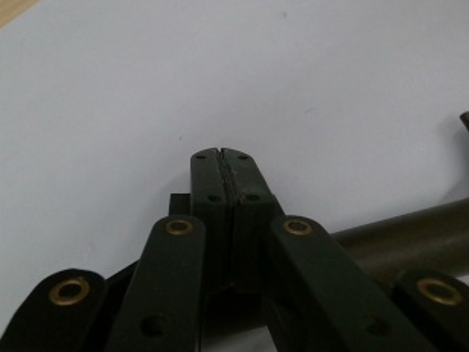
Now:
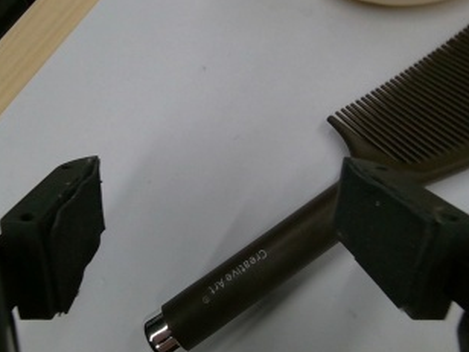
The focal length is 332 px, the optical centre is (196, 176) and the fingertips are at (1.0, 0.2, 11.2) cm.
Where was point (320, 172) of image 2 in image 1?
[427, 180]
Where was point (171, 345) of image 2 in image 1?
out of view
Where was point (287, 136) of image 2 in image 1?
[388, 124]
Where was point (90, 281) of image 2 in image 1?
[77, 246]
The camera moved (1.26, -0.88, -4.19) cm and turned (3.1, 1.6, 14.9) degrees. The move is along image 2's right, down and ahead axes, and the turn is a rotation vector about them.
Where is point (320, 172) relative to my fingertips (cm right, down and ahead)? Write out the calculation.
Same point in image 1: (427, 180)
Lens distortion: small
Without the rotation = (427, 180) rotated by (-3.1, -1.6, -14.9) degrees = (409, 140)
Disparity in x = 409 - 320 = 89 px
Pixels from centre = 409 - 196 = 213 px
Depth = (focal length · move right - pixels from centre · move ahead) / disparity = (332 · 1.26 - 213 · (-4.19)) / 89 = (418.32 - (-892.47)) / 89 = 1310.79 / 89 = 14.7 cm
Right of the camera = (x - centre x) · depth / focal length = (320 - 196) · 14.7 / 332 = 5.5 cm
Down from the camera = (y - centre y) · depth / focal length = (172 - 176) · 14.7 / 332 = -0.2 cm
Offset = (right, down, depth) - fingertips = (5.5, -0.2, 14.7) - (1.0, 0.2, 11.2) = (4.5, -0.4, 3.5) cm
Between the fingers? no
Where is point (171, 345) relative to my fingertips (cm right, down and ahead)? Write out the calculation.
Same point in image 1: out of view, so can't triangulate
Estimated depth ≈ 11.3 cm
Right of the camera = (x - centre x) · depth / focal length = (171 - 196) · 11.3 / 332 = -0.9 cm
Down from the camera = (y - centre y) · depth / focal length = (345 - 176) · 11.3 / 332 = 5.8 cm
Offset = (right, down, depth) - fingertips = (-0.9, 5.8, 11.3) - (1.0, 0.2, 11.2) = (-1.9, 5.6, 0.1) cm
Between the fingers? no
